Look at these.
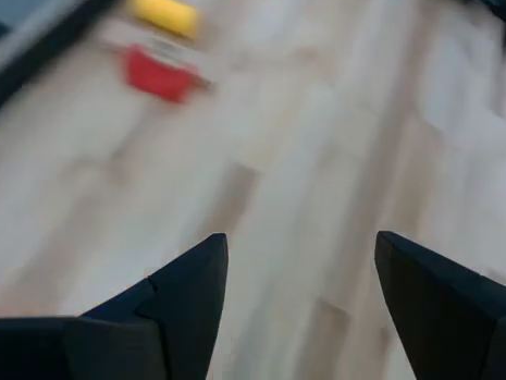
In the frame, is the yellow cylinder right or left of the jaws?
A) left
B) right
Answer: A)
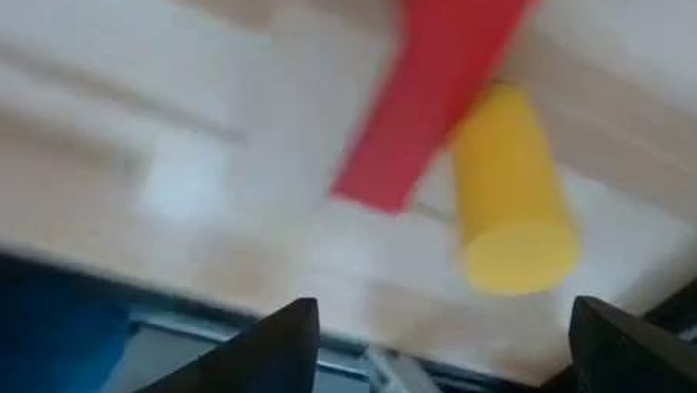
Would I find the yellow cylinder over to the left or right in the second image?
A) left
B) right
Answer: B)
